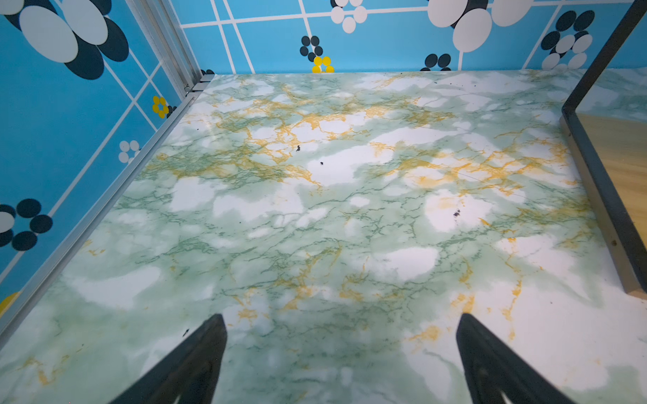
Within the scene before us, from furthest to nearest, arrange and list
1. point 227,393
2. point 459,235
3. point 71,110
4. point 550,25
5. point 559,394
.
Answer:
point 550,25 → point 71,110 → point 459,235 → point 227,393 → point 559,394

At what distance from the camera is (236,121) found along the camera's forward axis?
12.31 inches

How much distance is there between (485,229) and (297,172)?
0.178 metres

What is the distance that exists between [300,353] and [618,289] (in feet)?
0.719

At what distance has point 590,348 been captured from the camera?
5.39 inches

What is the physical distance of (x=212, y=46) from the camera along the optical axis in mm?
401

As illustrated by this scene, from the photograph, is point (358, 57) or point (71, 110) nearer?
point (71, 110)

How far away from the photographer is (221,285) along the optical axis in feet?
0.610

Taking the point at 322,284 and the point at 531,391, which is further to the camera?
the point at 322,284

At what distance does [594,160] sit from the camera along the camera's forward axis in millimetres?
200

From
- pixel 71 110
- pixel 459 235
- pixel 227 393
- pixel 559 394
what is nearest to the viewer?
pixel 559 394

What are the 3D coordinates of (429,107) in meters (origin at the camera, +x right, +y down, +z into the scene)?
(0.137, -0.114, 0.293)

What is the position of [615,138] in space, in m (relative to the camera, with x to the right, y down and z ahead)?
(0.298, -0.060, 0.217)

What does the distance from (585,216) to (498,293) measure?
11.2 centimetres

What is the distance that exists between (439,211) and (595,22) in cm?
41.6

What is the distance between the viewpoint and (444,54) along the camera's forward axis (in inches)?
14.58

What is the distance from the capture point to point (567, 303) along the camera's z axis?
15.2 cm

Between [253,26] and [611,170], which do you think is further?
[253,26]

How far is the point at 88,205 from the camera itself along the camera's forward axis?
292 mm

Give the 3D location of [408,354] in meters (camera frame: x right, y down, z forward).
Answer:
(0.053, 0.087, 0.148)

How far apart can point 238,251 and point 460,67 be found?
430 millimetres

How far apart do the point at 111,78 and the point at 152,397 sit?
15.22 inches

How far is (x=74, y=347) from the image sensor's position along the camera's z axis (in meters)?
0.173
